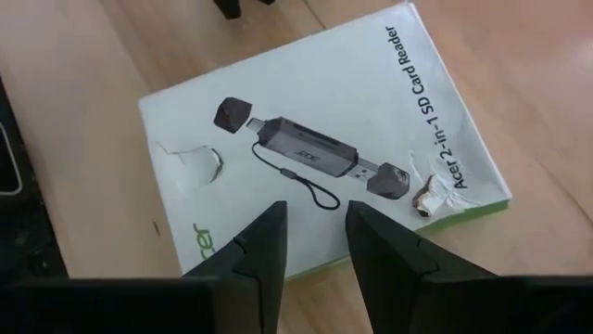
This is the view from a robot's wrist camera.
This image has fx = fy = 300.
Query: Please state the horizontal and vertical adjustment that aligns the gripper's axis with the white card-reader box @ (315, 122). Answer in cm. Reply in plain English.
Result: Go 0.3 centimetres left and 3.2 centimetres up.
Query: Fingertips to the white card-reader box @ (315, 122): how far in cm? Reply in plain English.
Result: Roughly 3.6 centimetres.
